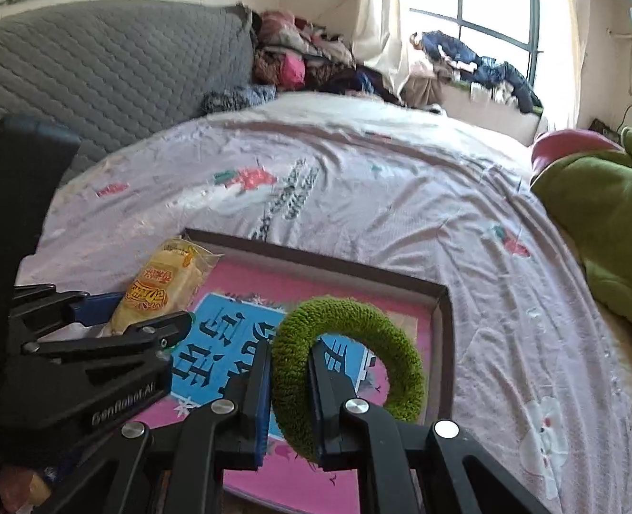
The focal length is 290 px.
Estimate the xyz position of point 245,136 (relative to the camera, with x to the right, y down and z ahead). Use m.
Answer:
(-0.164, -0.293, 0.654)

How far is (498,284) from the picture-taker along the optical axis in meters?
0.311

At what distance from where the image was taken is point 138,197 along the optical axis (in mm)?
422

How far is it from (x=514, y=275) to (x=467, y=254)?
7.4 cm

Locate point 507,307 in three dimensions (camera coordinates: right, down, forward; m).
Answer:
(0.224, 0.054, 0.284)

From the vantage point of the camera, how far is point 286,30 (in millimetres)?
1375

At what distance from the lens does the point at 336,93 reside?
151.4cm

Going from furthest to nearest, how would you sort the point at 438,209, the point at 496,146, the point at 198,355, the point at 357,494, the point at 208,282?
1. the point at 496,146
2. the point at 438,209
3. the point at 208,282
4. the point at 198,355
5. the point at 357,494

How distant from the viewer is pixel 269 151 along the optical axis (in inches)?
22.79

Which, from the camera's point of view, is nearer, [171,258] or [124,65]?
[171,258]

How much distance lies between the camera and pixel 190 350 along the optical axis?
8.97 inches

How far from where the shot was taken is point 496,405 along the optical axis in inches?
7.69

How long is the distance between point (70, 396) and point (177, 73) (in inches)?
46.78

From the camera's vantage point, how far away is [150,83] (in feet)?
2.487

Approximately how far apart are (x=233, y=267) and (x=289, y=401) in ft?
0.761

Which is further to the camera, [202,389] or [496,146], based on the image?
[496,146]

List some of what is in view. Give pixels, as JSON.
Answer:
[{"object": "fuzzy green ring", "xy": [393, 345]}]

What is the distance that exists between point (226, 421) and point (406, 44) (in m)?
2.572
